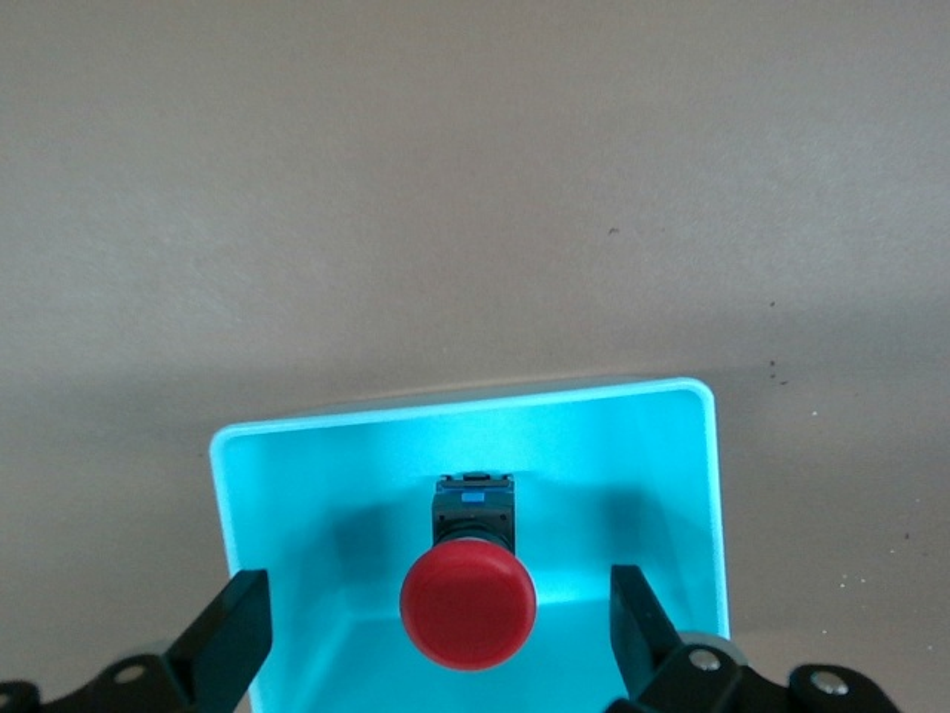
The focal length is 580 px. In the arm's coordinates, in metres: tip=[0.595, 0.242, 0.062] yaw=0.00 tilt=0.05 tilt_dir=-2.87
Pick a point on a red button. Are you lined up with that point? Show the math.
Red button: pixel (466, 602)
Where the gripper would land: (443, 580)
Error right in the picture ≈ 0.007 m
Error up in the picture ≈ -0.003 m
Picture right, in the arm's axes = (cos(yaw), sin(yaw)) = (cos(0.00), sin(0.00)) = (1.000, 0.000)
Picture up, in the arm's axes = (-sin(yaw), cos(yaw)) = (0.000, 1.000)
Move = error right × picture right + error up × picture up = 0.007 × (1.000, 0.000) + (-0.003) × (0.000, 1.000) = (0.007, -0.003) m
New position = tip + move = (0.595, 0.242) + (0.007, -0.003) = (0.602, 0.239) m
Distance to move = √(0.007² + (-0.003)²) = 0.008 m
Lined up (within 0.02 m)? 0.008 < 0.02, so yes
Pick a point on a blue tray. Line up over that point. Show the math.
Blue tray: pixel (324, 496)
Where the gripper would land: (443, 580)
Error right in the picture ≈ -0.054 m
Error up in the picture ≈ 0.004 m
Picture right, in the arm's axes = (cos(yaw), sin(yaw)) = (cos(0.00), sin(0.00)) = (1.000, 0.000)
Picture up, in the arm's axes = (-sin(yaw), cos(yaw)) = (0.000, 1.000)
Move = error right × picture right + error up × picture up = -0.054 × (1.000, 0.000) + 0.004 × (0.000, 1.000) = (-0.054, 0.004) m
New position = tip + move = (0.595, 0.242) + (-0.054, 0.004) = (0.541, 0.246) m
Distance to move = √((-0.054)² + 0.004²) = 0.054 m
Lined up to begin with (within 0.02 m)? 0.054 ≥ 0.02, so no
